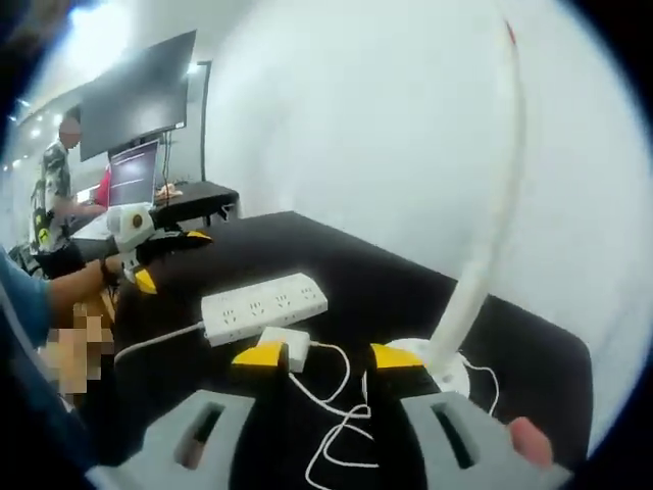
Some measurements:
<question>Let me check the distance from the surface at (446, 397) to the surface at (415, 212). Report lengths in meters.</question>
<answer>That's roughly 0.517m.</answer>
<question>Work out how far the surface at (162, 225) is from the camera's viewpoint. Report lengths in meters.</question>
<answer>Somewhere near 1.053m.</answer>
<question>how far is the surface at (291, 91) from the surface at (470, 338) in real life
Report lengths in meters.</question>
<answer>About 1.005m apart.</answer>
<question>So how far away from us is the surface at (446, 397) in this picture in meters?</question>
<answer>Its depth is about 0.054m.</answer>
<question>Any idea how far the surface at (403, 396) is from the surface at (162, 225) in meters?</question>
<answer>roughly 1.458m</answer>
